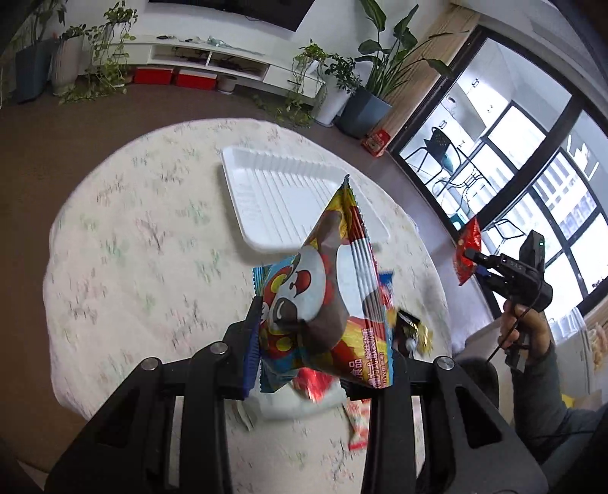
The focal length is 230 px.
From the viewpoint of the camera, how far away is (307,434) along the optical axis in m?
0.186

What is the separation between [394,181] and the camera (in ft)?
7.125

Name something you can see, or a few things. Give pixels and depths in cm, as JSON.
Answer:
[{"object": "cartoon-print snack bag", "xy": [326, 300], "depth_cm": 7.7}, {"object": "white tray", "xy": [273, 193], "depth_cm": 38.8}, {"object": "red foil packet", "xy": [315, 382], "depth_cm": 19.4}, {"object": "desk", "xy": [125, 273], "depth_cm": 20.2}]

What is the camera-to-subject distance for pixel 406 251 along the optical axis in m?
0.486

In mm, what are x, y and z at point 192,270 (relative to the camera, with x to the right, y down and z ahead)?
(-119, 31, 247)

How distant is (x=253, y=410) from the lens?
0.604 ft

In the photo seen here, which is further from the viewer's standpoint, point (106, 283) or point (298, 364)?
point (106, 283)

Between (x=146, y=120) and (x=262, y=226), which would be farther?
(x=146, y=120)

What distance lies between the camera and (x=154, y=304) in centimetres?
20.3

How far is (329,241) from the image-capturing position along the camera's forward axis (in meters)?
0.088

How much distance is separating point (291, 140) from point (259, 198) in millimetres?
264

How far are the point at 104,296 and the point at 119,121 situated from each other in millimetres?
1417

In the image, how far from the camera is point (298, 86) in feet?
5.666

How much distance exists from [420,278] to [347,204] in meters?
0.444

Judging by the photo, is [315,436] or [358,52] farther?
[358,52]

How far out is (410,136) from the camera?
8.104 ft

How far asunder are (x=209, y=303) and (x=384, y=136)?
246.9cm

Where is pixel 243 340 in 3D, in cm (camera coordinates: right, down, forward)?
(-2.1, 3.8, 8.5)
